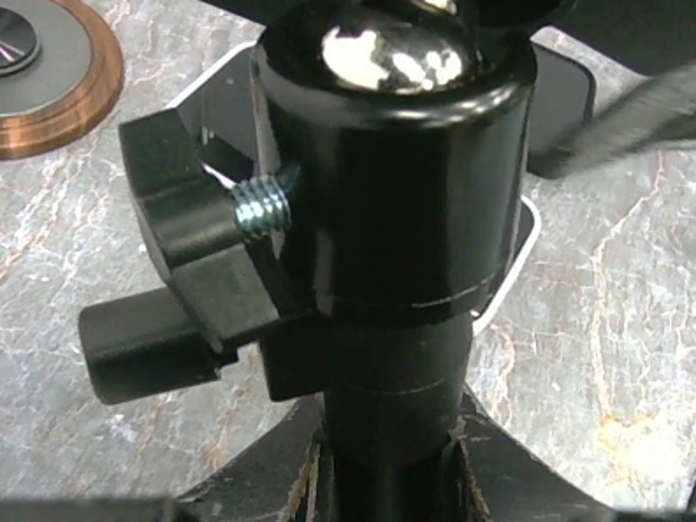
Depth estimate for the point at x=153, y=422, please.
About 222 millimetres.

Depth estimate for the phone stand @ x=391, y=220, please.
About 69 millimetres.

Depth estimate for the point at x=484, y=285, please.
About 79 millimetres.

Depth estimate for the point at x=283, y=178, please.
About 71 millimetres.

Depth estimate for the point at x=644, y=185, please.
About 324 millimetres.

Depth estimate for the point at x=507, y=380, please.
About 254 millimetres.

